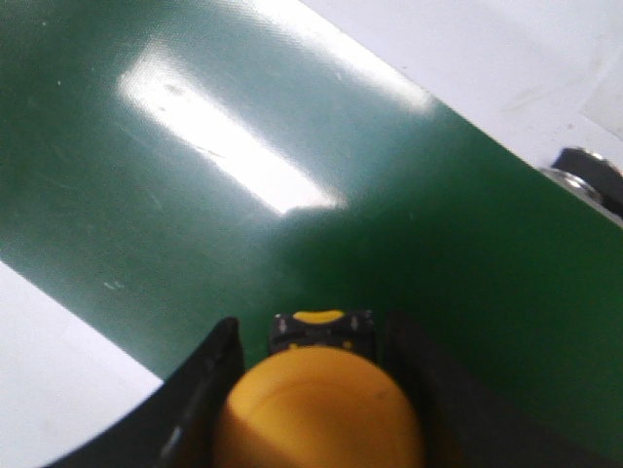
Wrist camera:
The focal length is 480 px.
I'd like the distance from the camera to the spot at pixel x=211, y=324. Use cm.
18.4
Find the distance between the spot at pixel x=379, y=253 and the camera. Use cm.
18.1
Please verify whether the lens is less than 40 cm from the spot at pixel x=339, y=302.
Yes.
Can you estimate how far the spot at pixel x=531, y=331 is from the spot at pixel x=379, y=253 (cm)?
6.2
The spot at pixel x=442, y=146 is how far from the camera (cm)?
17.8
